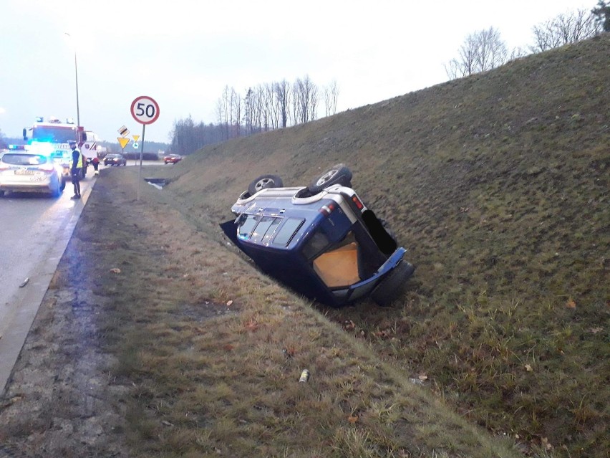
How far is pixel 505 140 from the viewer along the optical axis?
1024 centimetres

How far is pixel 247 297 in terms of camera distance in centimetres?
601

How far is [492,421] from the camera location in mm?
4391

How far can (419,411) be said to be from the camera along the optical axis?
3.69m

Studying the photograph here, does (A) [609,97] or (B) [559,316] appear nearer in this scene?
(B) [559,316]

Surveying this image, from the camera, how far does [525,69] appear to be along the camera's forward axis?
14453mm

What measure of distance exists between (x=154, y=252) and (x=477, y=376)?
5.67 meters

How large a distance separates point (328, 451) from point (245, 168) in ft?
78.2

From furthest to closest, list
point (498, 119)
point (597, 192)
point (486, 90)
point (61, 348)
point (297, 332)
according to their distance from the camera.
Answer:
point (486, 90) → point (498, 119) → point (597, 192) → point (297, 332) → point (61, 348)

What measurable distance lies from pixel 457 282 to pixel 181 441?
15.7 feet

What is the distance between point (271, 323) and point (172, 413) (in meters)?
1.90

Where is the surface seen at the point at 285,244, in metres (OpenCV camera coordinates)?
(-0.28, 0.23, 6.62)

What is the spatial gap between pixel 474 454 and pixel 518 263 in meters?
3.66

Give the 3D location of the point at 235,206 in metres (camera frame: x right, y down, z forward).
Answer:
(-1.46, -0.46, 9.55)

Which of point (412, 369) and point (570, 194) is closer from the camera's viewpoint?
point (412, 369)

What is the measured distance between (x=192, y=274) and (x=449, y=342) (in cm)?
381

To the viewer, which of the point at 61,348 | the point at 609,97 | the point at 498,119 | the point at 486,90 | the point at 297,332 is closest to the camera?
the point at 61,348

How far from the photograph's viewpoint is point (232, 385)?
150 inches

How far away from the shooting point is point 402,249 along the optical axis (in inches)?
265

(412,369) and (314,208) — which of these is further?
(314,208)

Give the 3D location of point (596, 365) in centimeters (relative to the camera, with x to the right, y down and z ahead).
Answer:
(278, 130, 437)

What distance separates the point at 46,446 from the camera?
2836 mm

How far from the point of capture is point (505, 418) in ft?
14.4
